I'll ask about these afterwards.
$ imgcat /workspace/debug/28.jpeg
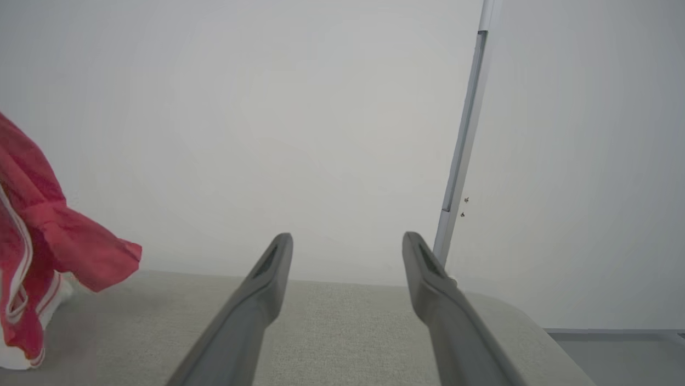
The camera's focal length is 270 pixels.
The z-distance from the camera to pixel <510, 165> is 641 mm.
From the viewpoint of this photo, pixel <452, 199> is 657 mm away.
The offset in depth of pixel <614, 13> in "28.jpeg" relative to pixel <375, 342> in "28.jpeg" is 234 mm.
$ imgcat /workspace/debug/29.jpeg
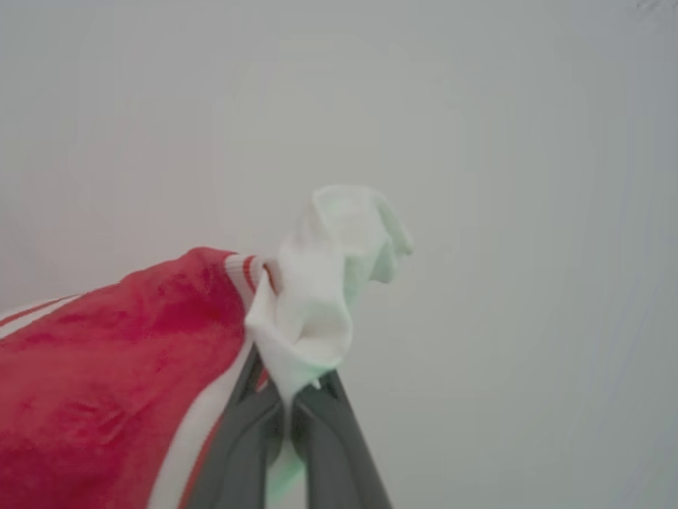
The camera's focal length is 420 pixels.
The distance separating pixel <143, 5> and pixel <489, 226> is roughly 293 mm.
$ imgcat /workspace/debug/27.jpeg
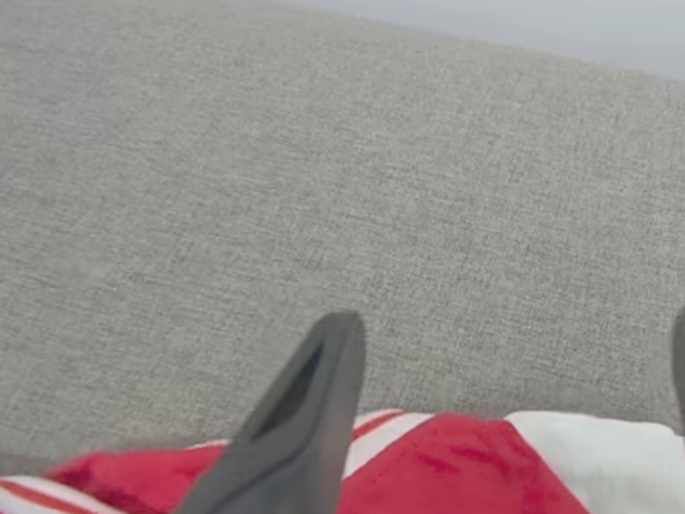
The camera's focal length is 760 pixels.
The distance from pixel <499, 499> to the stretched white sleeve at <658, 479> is 52 mm.
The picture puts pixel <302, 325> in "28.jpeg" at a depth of 337 mm.
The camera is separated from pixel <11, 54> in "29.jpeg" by 315 mm.
